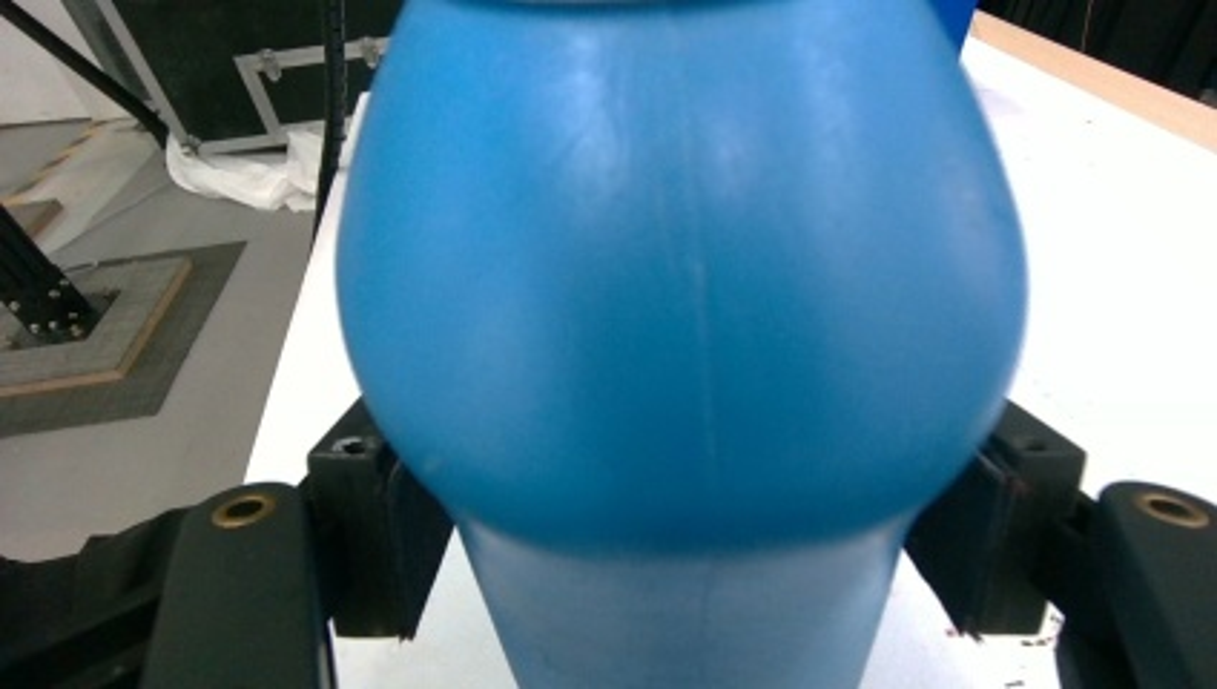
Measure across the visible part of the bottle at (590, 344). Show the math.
Physical size ≈ 6.3 cm
Edges: (348, 344), (1020, 344)
Apparent size = 1020 − 348 = 672 px
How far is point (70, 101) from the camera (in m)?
2.330
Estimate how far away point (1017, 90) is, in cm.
42.3
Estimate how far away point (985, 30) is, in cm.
54.1
